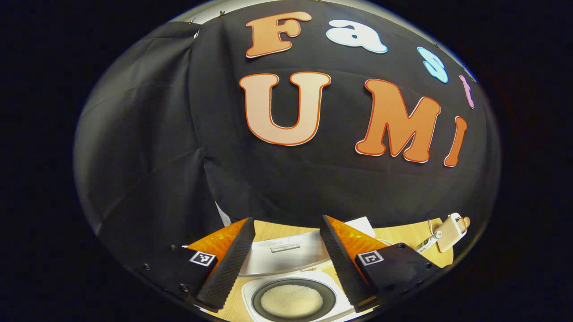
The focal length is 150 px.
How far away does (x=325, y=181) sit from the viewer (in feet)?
1.831

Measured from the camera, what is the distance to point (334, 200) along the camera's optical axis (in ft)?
1.940

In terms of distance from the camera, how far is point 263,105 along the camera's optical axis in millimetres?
485

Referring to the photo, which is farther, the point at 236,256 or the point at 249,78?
the point at 249,78

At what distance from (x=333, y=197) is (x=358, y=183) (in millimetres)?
132

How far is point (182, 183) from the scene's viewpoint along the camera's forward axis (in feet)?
1.708

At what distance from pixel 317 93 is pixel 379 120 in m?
0.239

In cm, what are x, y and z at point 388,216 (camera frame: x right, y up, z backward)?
(53.5, -32.8, -55.6)

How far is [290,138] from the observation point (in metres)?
0.519

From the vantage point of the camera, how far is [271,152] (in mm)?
567

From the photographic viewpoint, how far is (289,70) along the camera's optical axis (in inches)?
15.64

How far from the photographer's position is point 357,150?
18.35 inches

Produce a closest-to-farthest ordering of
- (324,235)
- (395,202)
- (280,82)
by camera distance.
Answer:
(324,235) → (280,82) → (395,202)

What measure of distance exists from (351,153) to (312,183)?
214 mm

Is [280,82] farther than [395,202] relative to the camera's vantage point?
No

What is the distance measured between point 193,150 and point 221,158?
15.7 cm

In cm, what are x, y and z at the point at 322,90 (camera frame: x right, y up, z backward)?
(11.8, 26.7, -40.6)

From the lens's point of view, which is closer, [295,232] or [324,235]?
[324,235]

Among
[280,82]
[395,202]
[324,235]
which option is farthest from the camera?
[395,202]

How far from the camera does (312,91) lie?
41.6 cm

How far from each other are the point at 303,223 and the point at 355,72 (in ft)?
2.745

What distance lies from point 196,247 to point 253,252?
0.223 feet

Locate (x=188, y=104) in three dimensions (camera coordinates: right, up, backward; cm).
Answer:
(-46.4, 30.4, -50.0)
